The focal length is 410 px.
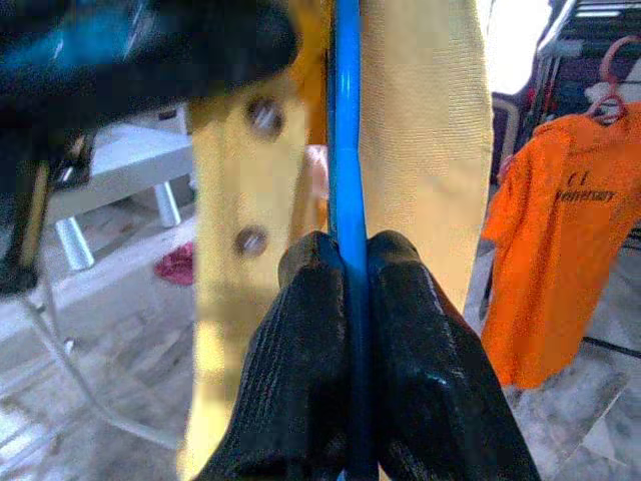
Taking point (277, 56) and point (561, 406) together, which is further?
point (561, 406)

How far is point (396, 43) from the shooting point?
0.111 meters

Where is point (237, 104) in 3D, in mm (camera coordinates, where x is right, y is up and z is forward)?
(-23, 38, 114)

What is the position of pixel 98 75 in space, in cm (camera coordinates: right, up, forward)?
(-5.3, 3.9, 9.7)

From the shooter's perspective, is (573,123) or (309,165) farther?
(573,123)

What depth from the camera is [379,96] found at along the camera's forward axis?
0.385 ft

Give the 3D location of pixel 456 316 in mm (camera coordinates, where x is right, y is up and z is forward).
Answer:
(22, -12, 65)

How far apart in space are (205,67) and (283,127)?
0.029 metres

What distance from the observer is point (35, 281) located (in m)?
0.102

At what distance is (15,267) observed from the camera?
0.323 feet

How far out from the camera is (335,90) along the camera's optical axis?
0.341 ft

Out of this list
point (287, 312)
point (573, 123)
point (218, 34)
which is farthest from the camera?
point (573, 123)

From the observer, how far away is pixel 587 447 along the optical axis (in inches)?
34.27

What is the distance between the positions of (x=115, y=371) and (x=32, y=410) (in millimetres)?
196

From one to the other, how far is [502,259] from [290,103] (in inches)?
27.68

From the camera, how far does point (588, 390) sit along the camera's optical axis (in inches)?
38.45

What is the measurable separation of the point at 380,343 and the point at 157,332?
4.111ft

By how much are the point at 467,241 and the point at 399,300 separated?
0.274 ft

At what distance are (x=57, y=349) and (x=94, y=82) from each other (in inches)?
36.34

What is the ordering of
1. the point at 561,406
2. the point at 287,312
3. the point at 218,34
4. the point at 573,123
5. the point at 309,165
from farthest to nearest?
the point at 561,406 → the point at 573,123 → the point at 309,165 → the point at 218,34 → the point at 287,312

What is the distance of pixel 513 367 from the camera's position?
856 millimetres

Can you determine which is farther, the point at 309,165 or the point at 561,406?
the point at 561,406

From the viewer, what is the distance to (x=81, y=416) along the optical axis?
3.215ft
